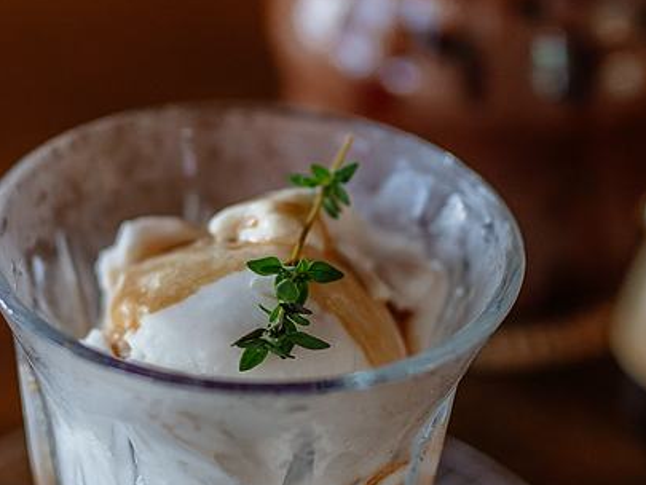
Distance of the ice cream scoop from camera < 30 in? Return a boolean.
true
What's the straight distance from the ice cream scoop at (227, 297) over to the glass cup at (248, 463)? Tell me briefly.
Approximately 1.2 in.
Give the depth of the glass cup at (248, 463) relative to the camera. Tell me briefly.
It's 16.0 in away.
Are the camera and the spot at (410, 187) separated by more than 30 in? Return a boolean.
false
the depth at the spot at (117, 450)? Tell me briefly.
Close to 16.4 in.
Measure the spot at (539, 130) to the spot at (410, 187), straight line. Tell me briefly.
Best guess: 3.2 in.
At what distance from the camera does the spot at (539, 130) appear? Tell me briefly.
That's 21.0 in.
